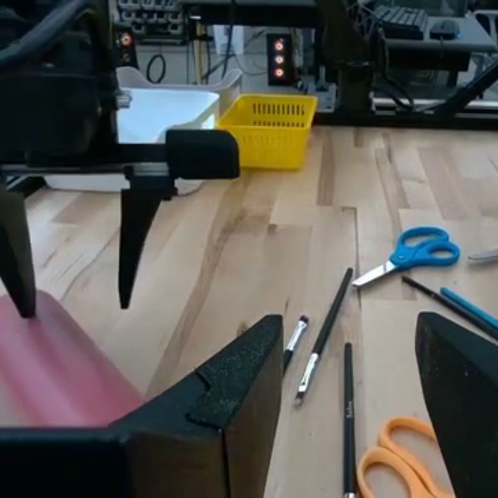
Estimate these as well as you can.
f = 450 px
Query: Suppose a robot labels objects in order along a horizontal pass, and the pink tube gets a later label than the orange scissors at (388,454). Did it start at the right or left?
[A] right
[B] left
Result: A
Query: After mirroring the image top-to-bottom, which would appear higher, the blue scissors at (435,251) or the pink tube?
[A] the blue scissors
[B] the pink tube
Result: B
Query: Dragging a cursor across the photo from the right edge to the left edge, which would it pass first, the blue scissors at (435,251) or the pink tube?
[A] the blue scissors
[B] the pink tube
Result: A
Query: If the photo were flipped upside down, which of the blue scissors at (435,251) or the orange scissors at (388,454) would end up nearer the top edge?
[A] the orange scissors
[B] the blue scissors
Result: A
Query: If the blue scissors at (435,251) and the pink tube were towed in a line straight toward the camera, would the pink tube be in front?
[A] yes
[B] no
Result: A
